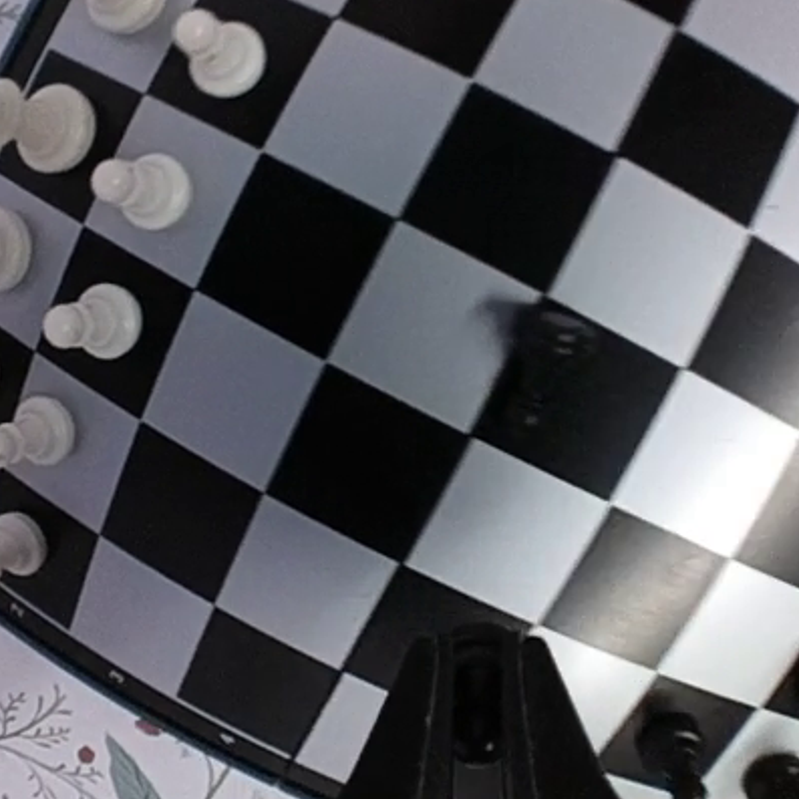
the move, not forward, that aims the claw at the small black pawn at x=671, y=743?
Options: right by 45mm, down by 61mm | left by 45mm, up by 61mm | left by 45mm, down by 61mm | right by 45mm, up by 61mm
right by 45mm, down by 61mm

With respect to the gripper, is the board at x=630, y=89 located on the left or on the right?
Options: left | right
right

Report the depth value at the board.
Options: 132mm | 261mm
132mm

